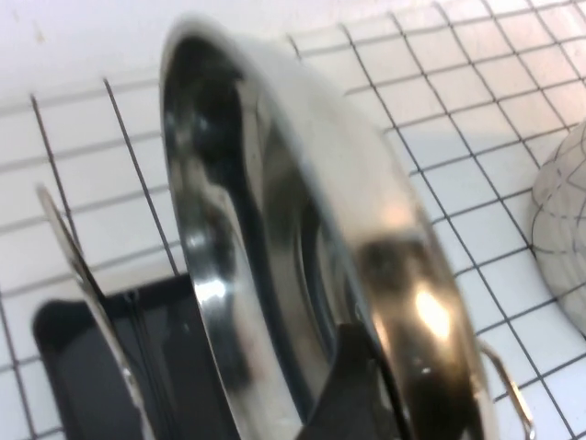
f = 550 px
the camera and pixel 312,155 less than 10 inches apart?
Yep
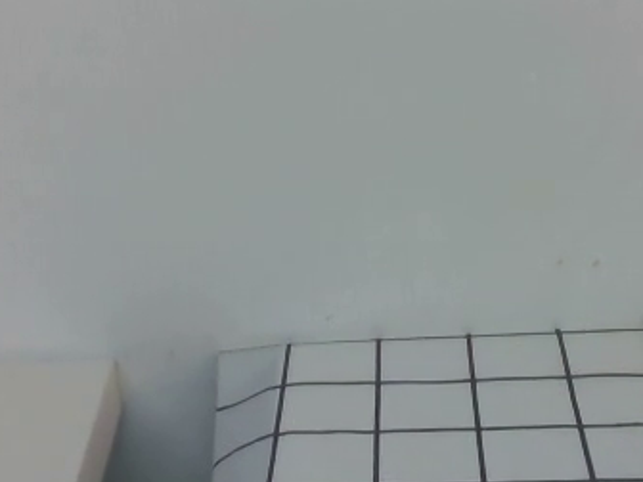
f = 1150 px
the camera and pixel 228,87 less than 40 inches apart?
Yep
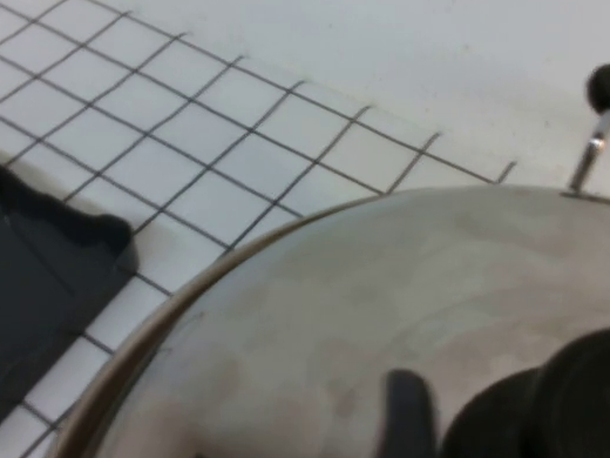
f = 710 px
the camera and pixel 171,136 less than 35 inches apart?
Yep
